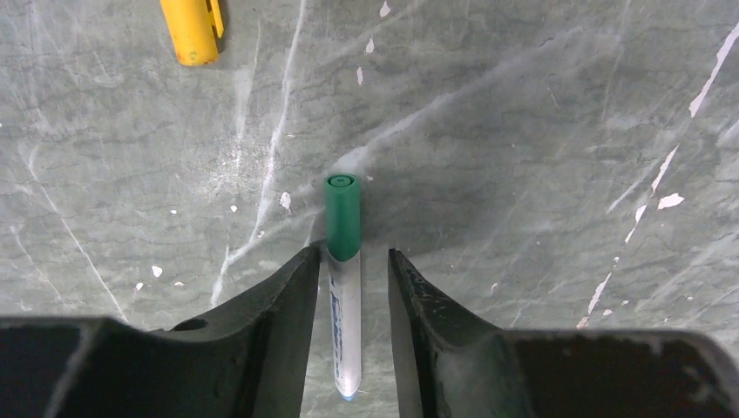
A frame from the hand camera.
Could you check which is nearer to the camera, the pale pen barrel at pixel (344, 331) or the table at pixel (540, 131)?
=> Should be the table.
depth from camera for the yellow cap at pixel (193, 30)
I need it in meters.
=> It's about 0.099 m away.
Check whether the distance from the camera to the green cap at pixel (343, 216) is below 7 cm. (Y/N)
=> N
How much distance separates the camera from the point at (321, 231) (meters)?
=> Its depth is about 0.147 m.
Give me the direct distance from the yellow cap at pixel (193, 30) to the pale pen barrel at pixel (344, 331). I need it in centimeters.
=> Just about 12.4 cm.
